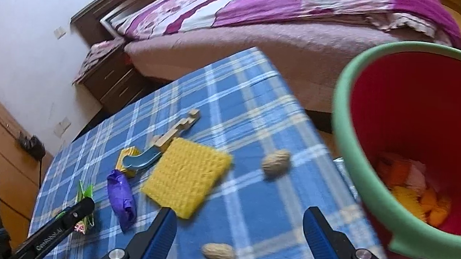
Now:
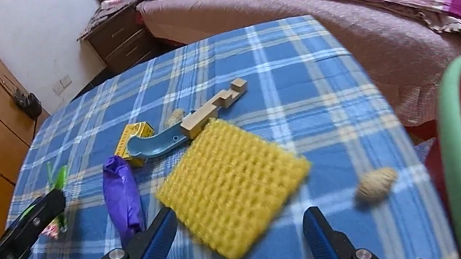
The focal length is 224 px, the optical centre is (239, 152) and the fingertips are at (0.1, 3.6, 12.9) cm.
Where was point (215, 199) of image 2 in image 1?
[174, 184]
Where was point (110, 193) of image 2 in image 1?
[112, 193]
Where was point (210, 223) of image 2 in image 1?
[170, 198]
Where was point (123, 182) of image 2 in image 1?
[121, 184]
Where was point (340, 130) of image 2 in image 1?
[258, 132]
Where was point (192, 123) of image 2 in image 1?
[161, 142]
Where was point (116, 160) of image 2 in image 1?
[116, 172]
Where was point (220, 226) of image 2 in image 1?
[175, 198]
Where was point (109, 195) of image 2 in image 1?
[112, 195]
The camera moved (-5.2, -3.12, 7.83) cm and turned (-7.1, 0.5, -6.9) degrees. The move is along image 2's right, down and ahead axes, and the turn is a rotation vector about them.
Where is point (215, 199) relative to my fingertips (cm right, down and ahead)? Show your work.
Same point in image 1: (174, 184)
Lens distortion: small
Without the rotation = (174, 184) rotated by (7.1, -0.5, 6.9) degrees = (171, 148)
Shift in y = 148 - 199 = -51 px
Pixels from centre = 148 - 152 = -4 px
Depth = (focal length · move down - pixels from centre · move ahead) / shift = (224 · (-3.12) - (-4) · 7.83) / (-51) = (-698.88 - (-31.32)) / (-51) = -667.56 / (-51) = 13.1 cm
Right of the camera = (x - centre x) · depth / focal length = (215 - 239) · 13.1 / 224 = -1.4 cm
Down from the camera = (y - centre y) · depth / focal length = (199 - 152) · 13.1 / 224 = 2.7 cm
From the fingertips = (right, down, depth) - fingertips = (-1.4, 2.7, 13.1) - (0.1, 3.6, 12.9) = (-1.5, -0.9, 0.2) cm
Between the fingers? yes
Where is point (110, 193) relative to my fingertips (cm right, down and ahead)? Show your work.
Same point in image 1: (112, 193)
Lens distortion: significant, but it mostly cancels in the depth
Without the rotation = (112, 193) rotated by (7.1, -0.5, 6.9) degrees = (108, 150)
Shift in y = 150 - 193 = -43 px
Pixels from centre = 150 - 152 = -2 px
Depth = (focal length · move down - pixels from centre · move ahead) / shift = (224 · (-3.12) - (-2) · 7.83) / (-43) = (-698.88 - (-15.66)) / (-43) = -683.22 / (-43) = 15.9 cm
Right of the camera ≈ -10.5 cm
Down from the camera ≈ 3.3 cm
From the fingertips = (right, down, depth) - fingertips = (-10.5, 3.3, 15.9) - (0.1, 3.6, 12.9) = (-10.6, -0.3, 3.0) cm
Between the fingers? no
